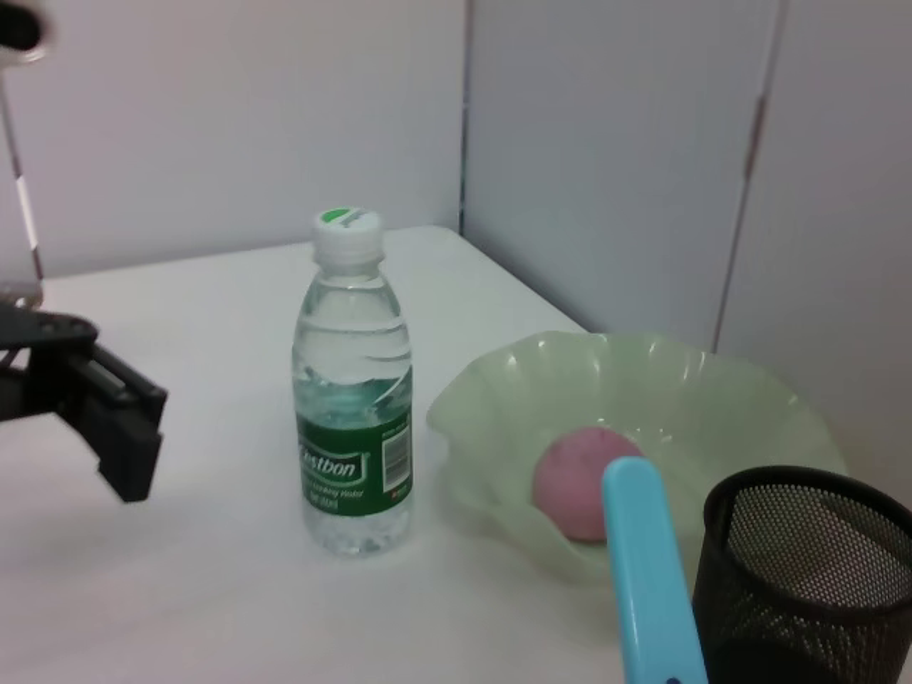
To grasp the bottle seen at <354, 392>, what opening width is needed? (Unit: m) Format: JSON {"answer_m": 0.058}
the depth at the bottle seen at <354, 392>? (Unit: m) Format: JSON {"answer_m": 0.408}
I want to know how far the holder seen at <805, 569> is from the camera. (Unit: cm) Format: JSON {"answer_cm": 36.2}
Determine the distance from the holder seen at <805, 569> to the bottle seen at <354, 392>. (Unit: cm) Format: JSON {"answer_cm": 21.2}
